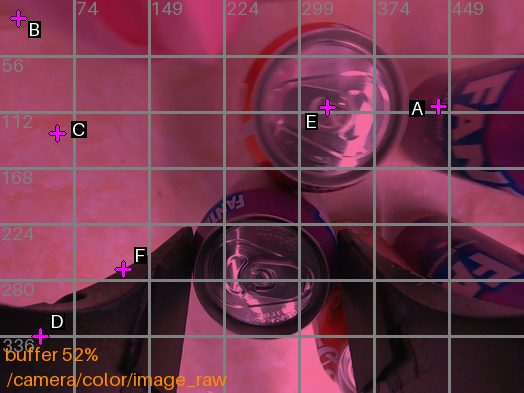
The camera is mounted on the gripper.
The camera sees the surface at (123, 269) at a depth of 9.7 centimeters.
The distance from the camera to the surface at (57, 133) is 22.4 centimeters.
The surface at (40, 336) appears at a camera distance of 4.9 centimeters.
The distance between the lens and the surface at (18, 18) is 20.4 centimeters.
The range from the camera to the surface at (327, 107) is 11.2 centimeters.
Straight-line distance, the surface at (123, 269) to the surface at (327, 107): 8.5 centimeters.
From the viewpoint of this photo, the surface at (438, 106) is 16.7 centimeters away.
